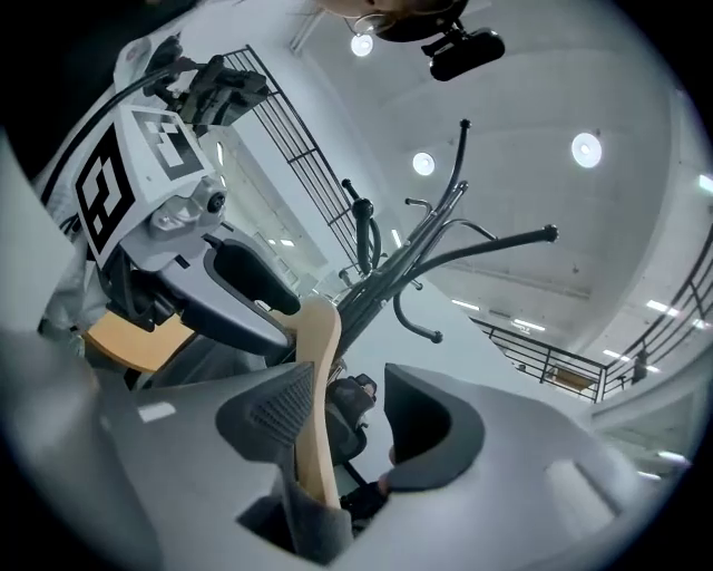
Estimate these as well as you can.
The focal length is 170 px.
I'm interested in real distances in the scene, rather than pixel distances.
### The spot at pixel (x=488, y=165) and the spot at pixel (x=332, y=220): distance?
roughly 3.86 meters

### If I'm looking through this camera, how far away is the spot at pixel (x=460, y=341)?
The depth is 2.02 meters.

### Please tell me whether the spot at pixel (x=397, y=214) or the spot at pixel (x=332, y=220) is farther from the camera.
I think the spot at pixel (x=397, y=214).

